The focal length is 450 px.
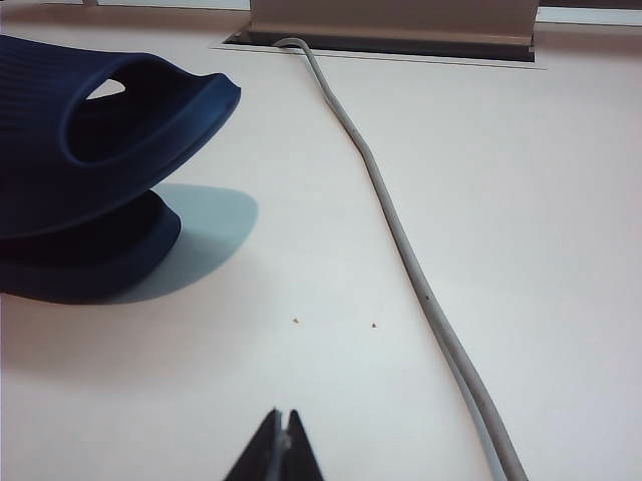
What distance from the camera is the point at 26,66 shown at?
22.2 cm

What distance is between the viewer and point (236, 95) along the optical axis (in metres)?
0.240

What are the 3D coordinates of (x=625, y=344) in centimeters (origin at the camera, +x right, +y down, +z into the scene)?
(14.9, 5.2, 22.8)

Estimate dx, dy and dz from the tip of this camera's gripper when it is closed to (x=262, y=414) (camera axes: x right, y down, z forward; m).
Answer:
(-0.021, 0.043, 0.113)

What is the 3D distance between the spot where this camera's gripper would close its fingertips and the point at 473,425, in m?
0.136

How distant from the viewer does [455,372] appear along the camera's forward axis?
221 mm

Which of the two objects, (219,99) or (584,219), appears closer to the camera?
(219,99)

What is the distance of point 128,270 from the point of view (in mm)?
261

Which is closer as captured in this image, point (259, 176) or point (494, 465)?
point (494, 465)

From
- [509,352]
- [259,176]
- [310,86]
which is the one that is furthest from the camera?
[310,86]

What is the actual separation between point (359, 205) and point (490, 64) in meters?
0.287

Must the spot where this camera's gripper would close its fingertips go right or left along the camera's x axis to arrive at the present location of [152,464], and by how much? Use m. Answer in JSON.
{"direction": "left", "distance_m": 0.065}

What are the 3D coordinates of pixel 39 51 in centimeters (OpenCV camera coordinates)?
(-14.8, -9.7, 23.6)

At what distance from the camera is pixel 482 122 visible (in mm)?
401

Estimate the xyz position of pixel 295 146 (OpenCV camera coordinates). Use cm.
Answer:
(-2.6, -7.8, 38.5)

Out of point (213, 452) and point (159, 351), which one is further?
point (159, 351)

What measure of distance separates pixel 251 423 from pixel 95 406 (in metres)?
0.075

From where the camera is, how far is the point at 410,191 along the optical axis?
330 millimetres

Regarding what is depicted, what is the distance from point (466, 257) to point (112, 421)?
20.9cm

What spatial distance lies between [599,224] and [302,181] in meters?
0.203

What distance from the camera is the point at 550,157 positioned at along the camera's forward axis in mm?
355

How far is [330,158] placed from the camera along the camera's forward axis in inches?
14.53

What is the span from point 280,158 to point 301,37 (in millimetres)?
296

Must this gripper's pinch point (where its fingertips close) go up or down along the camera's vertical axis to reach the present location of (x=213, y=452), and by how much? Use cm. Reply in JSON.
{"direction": "down", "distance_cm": 5.5}

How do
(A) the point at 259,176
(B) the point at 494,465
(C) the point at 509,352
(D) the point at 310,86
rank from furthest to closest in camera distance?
(D) the point at 310,86 > (A) the point at 259,176 > (C) the point at 509,352 > (B) the point at 494,465

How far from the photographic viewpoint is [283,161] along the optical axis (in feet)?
1.207

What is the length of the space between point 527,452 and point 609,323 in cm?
9.1
